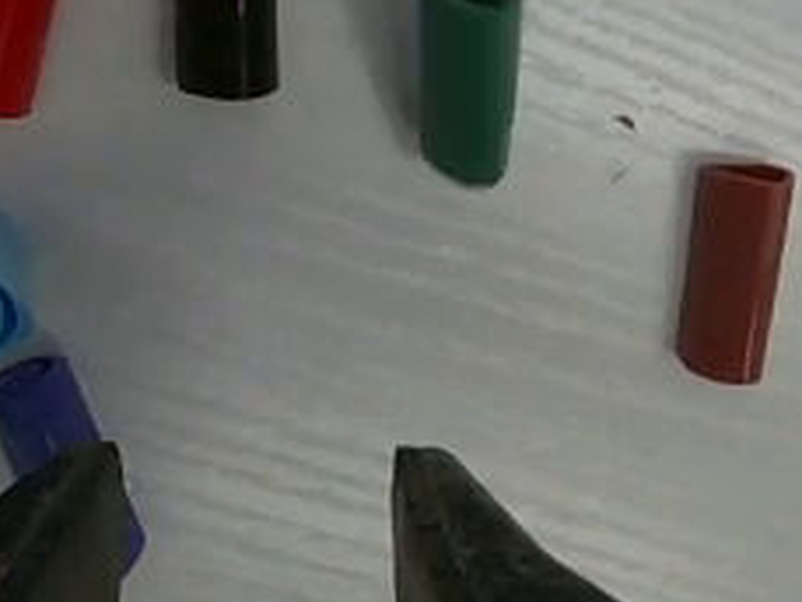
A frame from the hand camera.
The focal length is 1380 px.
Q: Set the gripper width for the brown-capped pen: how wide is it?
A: 12 millimeters
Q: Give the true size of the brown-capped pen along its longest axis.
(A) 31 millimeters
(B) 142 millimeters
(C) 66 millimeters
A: (A)
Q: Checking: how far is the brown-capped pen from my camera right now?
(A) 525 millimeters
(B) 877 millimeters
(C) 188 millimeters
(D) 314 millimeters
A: (C)
